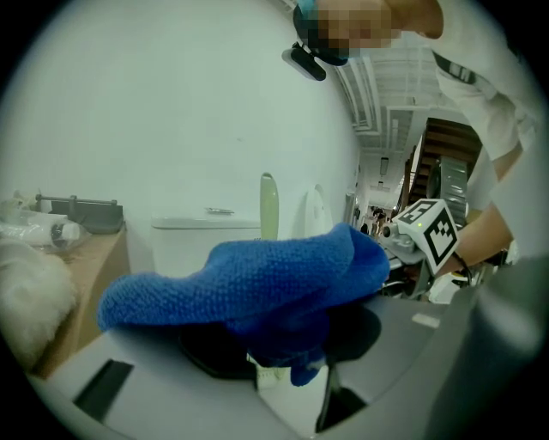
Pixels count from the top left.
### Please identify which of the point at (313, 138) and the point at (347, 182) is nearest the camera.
The point at (313, 138)

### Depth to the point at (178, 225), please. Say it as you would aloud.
Twenty-six centimetres

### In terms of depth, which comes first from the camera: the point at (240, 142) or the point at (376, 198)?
The point at (240, 142)

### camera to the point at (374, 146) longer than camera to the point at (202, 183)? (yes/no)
Yes

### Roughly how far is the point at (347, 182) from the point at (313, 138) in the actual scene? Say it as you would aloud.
One hundred fifty-two centimetres

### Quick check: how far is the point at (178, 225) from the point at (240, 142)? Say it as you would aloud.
Forty-nine centimetres

